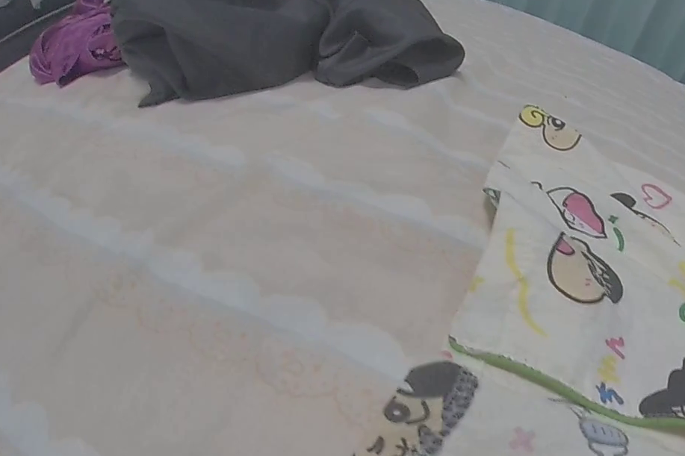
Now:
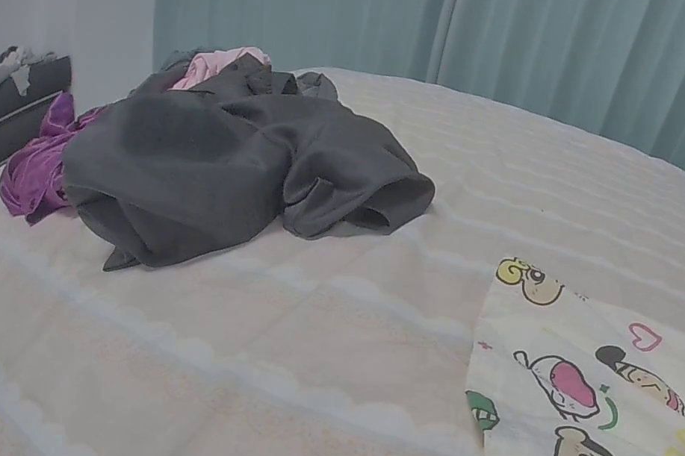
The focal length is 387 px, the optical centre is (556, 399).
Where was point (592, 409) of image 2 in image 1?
[600, 233]
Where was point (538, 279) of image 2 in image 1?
[559, 126]
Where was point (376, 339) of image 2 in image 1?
[401, 154]
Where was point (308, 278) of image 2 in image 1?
[339, 111]
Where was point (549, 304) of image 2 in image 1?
[567, 150]
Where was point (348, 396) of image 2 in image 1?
[371, 187]
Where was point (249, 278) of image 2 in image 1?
[282, 108]
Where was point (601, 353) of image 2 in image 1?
[614, 196]
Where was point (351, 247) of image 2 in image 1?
[380, 93]
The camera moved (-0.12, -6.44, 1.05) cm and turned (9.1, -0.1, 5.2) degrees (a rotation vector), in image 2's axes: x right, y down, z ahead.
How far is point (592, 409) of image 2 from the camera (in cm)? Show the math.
Same point in image 1: (600, 233)
Lens distortion: too large to triangulate
Estimated depth ≈ 19.7 cm
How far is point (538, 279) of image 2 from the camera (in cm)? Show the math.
Same point in image 1: (559, 126)
Lens distortion: too large to triangulate
Estimated depth ≈ 23.1 cm
